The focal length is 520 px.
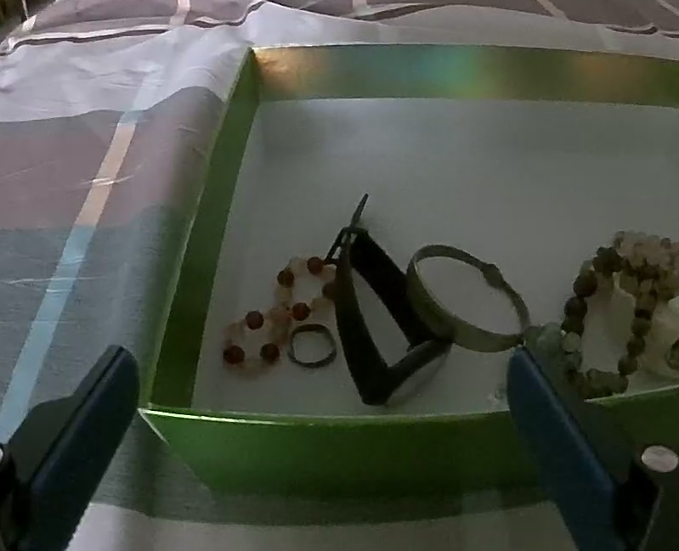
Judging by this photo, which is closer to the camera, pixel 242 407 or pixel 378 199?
pixel 242 407

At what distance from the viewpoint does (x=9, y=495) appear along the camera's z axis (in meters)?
0.064

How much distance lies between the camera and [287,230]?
25.7 cm

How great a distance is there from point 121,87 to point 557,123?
1.043ft

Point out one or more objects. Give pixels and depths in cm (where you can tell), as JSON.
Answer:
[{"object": "small ring", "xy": [313, 346]}, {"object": "metal bangle", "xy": [466, 295]}, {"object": "black watch", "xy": [372, 325]}, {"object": "red bead bracelet", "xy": [274, 321]}, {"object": "checked tablecloth", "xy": [7, 198], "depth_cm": 28.6}, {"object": "green box", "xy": [202, 215], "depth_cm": 17.8}]

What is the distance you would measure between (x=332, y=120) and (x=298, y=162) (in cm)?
3.1

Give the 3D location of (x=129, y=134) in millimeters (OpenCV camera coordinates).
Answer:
(-142, -93, 324)

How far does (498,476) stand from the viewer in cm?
16.4

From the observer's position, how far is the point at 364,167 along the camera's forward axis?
0.285 meters

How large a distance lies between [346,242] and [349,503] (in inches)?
4.19

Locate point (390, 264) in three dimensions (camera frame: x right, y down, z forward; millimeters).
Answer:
(21, -5, 220)

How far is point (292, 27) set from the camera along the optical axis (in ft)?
1.279

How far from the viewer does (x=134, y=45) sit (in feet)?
1.362

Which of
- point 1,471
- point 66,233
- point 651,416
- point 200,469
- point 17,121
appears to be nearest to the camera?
point 1,471

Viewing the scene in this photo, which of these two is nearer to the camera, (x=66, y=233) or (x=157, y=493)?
(x=157, y=493)

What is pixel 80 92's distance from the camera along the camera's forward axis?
0.367 meters

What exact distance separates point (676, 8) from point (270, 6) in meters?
0.493

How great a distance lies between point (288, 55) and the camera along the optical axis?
251 millimetres
